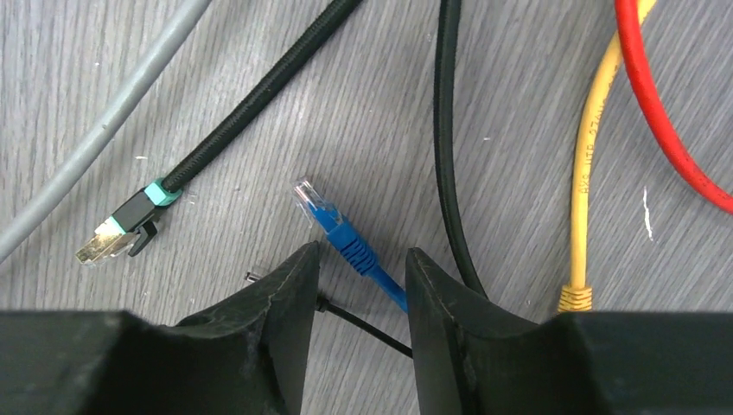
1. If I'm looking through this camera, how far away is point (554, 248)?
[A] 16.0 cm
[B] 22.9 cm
A
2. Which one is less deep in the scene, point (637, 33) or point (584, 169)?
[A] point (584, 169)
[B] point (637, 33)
B
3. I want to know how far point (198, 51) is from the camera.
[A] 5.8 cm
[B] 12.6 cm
B
